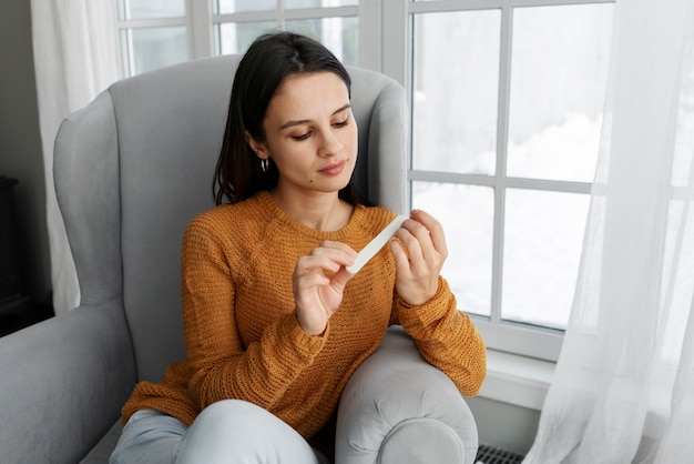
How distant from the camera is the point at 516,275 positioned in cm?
191

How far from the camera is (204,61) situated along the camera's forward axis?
1515mm

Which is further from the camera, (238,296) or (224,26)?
(224,26)

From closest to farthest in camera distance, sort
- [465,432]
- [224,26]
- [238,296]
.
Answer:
[465,432], [238,296], [224,26]

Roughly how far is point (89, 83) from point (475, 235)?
125cm

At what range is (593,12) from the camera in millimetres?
1639

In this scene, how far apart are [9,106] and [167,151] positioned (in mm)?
1566

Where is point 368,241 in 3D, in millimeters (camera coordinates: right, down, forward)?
(38, 16, 1253)

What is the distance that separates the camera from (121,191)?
4.89 feet

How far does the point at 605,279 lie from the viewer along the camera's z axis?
1.46 metres

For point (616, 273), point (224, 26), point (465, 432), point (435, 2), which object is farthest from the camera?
point (224, 26)

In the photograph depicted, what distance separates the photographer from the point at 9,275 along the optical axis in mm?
2613

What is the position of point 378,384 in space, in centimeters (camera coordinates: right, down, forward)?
(5, 22, 106)

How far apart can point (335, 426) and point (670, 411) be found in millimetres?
673

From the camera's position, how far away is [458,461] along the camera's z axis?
0.98 m

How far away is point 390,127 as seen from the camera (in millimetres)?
1283

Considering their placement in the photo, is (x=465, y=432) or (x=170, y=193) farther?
(x=170, y=193)

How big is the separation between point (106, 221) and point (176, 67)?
14.0 inches

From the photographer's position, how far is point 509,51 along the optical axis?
5.61 feet

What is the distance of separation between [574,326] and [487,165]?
0.54m

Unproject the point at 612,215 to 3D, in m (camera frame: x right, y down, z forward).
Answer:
(0.53, -0.03, 1.43)

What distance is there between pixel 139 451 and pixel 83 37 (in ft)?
4.85

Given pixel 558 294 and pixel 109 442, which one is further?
pixel 558 294
